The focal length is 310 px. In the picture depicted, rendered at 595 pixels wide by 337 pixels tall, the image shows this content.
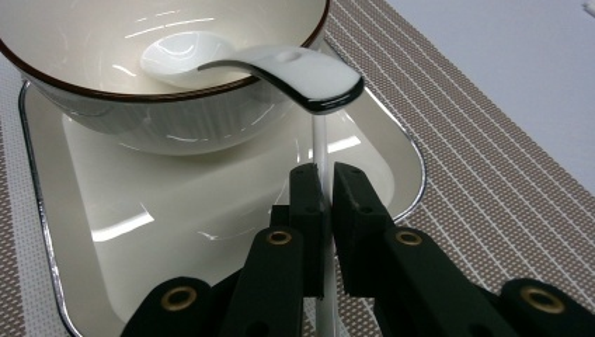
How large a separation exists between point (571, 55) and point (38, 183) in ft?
1.090

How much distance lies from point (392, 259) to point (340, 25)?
0.191 meters

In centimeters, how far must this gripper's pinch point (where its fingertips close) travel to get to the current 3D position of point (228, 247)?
4.8

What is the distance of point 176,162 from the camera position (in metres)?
0.145

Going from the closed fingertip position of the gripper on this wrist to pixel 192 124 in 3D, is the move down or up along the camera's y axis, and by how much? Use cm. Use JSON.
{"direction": "up", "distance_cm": 2.1}

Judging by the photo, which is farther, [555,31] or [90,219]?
[555,31]

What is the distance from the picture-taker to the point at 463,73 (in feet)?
0.662

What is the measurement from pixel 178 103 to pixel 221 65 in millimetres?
22

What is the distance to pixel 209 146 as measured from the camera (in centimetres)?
10.9

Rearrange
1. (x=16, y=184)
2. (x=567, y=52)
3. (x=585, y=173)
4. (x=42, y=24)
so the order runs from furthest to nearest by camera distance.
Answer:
(x=567, y=52) > (x=585, y=173) > (x=16, y=184) > (x=42, y=24)

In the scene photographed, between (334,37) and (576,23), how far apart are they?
20.5cm

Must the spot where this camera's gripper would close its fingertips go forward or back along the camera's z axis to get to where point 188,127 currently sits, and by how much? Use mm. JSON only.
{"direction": "back", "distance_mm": 20}

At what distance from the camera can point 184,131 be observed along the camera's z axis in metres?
0.095

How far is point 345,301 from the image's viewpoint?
0.113 m

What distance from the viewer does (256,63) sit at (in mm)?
81

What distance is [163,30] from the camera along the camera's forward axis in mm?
153

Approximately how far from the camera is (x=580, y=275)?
0.139 meters

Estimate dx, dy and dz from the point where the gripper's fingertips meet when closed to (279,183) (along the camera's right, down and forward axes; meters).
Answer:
(-0.018, -0.001, 0.031)

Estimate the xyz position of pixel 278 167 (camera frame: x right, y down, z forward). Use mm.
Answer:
(-9, 0, 148)

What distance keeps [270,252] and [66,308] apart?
0.079m

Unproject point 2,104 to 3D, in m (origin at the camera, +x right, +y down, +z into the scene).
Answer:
(-0.150, -0.033, 0.154)

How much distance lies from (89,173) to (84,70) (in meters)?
0.045

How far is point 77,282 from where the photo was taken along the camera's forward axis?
0.347 feet

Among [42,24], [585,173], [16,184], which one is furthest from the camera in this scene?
[585,173]

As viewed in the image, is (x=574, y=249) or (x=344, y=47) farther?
(x=344, y=47)

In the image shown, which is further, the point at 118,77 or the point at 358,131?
the point at 358,131

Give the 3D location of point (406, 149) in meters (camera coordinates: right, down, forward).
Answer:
(0.052, -0.009, 0.145)
